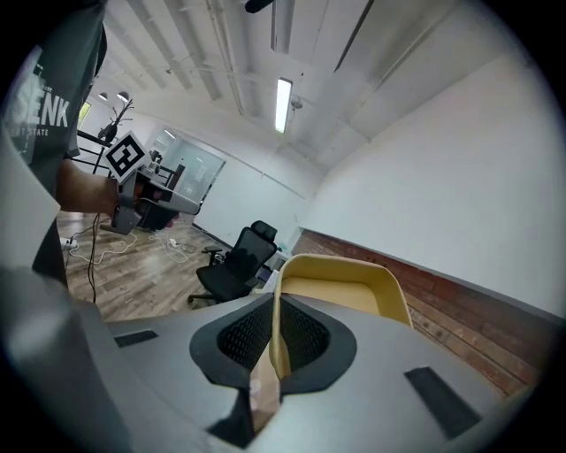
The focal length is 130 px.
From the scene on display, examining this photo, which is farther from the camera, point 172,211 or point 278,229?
point 278,229

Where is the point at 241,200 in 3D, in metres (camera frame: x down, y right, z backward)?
(-0.689, -0.984, -3.263)

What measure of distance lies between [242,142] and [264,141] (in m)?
0.588

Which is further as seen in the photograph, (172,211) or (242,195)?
(242,195)

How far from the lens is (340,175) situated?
2.258m

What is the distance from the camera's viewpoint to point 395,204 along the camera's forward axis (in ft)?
2.576

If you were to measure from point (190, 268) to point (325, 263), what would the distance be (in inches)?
86.97

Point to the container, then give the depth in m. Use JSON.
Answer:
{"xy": [347, 287], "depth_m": 0.144}

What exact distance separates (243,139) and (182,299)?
3690 millimetres

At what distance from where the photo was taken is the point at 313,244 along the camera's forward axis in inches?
87.83

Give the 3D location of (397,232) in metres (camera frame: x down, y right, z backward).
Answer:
(0.029, 0.737, -0.682)

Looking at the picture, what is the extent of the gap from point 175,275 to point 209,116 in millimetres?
4153

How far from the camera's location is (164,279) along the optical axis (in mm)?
1242

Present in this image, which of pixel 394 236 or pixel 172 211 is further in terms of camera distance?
pixel 394 236

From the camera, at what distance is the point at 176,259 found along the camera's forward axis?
1.697 m

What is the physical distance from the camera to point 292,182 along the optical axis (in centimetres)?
332.6

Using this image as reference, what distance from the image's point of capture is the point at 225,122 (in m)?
2.976

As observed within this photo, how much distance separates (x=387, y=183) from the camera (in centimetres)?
96.0
